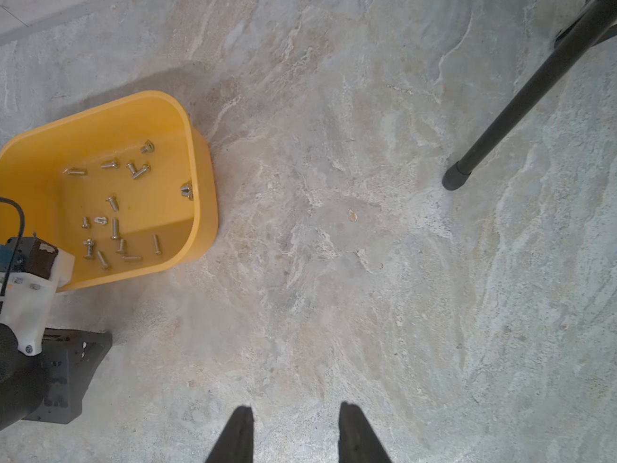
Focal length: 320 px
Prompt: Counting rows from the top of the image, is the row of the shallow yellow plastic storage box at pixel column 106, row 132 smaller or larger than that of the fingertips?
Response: smaller

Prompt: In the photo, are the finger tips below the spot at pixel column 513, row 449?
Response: no

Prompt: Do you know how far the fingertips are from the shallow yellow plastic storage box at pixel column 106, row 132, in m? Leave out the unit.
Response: 0.378

